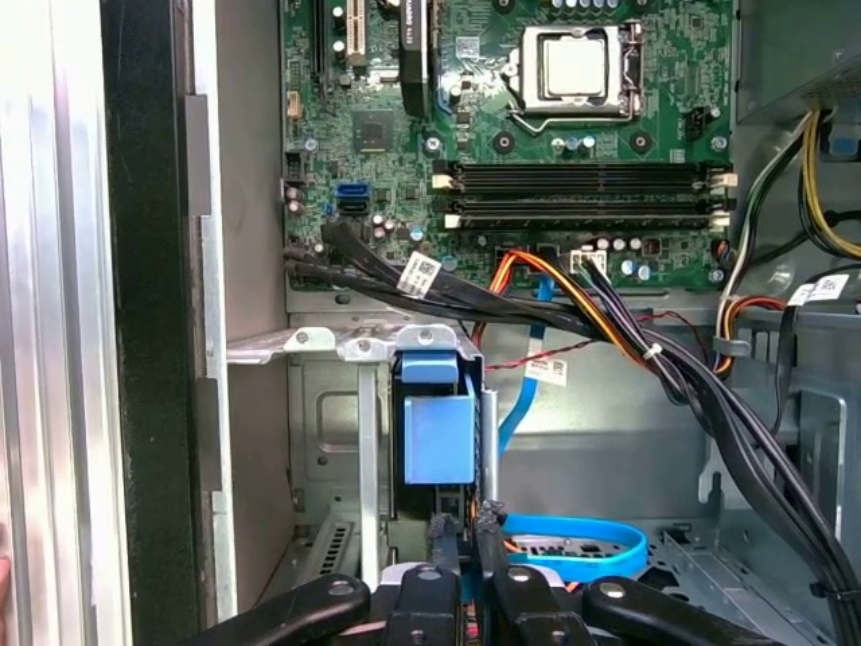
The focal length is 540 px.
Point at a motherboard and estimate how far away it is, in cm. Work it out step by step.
Pixel: (471, 131)
Endpoints: (284, 145), (728, 145)
Size in the image = 728 − 284 = 444 px
Actual size ≈ 24.1 cm
Distance = focal length × actual size ÷ size in the image = 540 × 24.1 ÷ 444 = 29.3 cm
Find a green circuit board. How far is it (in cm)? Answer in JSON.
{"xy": [686, 32], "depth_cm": 28.6}
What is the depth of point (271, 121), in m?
0.273
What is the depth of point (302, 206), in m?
0.287
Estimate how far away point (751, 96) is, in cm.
28.5
